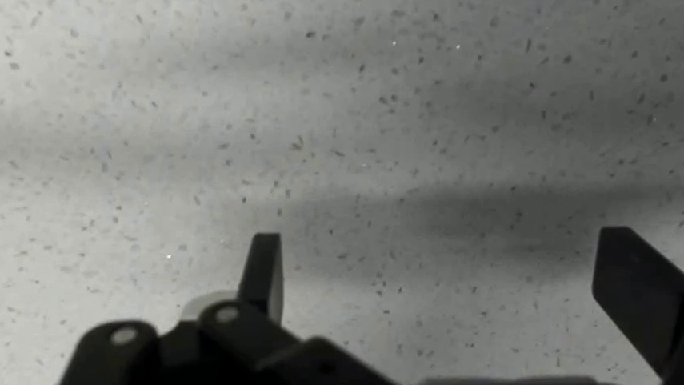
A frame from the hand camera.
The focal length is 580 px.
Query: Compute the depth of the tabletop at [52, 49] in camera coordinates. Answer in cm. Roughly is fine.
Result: ~19 cm.
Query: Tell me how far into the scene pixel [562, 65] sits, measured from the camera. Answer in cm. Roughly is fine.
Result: ~20 cm.
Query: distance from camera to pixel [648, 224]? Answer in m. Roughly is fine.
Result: ~0.23 m.
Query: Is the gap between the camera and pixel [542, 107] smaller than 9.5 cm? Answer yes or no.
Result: No.
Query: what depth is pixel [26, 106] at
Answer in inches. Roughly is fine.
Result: ~8 in.
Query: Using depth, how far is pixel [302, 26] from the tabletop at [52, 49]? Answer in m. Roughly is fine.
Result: ~0.08 m.
